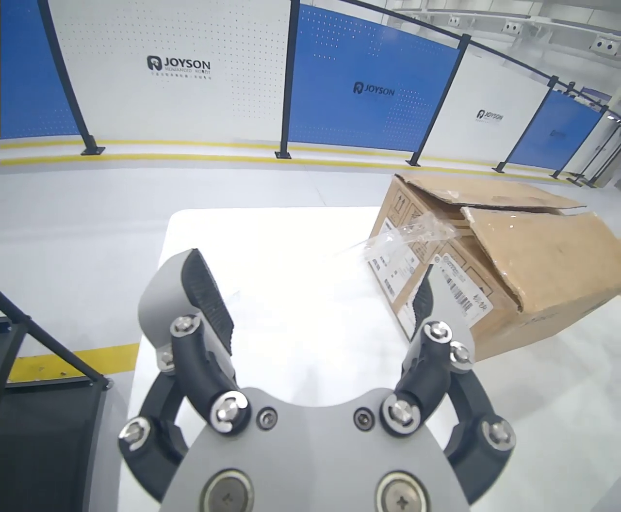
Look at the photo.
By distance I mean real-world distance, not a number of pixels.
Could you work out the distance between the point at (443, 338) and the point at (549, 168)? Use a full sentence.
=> The actual distance between the point at (443, 338) and the point at (549, 168) is close to 459.8 cm.
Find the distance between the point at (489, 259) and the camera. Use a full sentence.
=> Looking through the camera, the point at (489, 259) is about 22.8 cm away.
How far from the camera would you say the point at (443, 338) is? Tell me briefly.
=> The point at (443, 338) is at a depth of 8.1 cm.
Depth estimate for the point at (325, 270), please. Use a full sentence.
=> The camera is separated from the point at (325, 270) by 40.9 cm.
